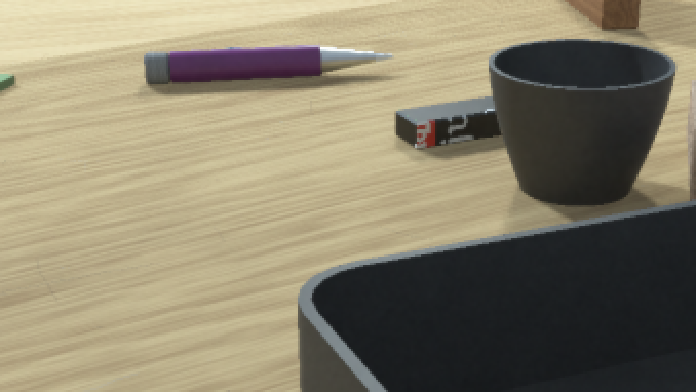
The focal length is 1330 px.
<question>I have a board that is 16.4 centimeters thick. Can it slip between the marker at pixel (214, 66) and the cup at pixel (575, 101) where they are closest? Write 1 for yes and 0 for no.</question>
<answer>0</answer>
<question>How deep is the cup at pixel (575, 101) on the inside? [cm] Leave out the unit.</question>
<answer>3.4</answer>
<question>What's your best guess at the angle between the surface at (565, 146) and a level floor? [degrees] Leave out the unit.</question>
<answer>74</answer>
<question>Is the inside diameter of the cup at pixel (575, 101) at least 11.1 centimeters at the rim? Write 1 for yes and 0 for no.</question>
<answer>0</answer>
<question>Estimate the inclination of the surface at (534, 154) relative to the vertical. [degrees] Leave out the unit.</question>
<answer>18</answer>
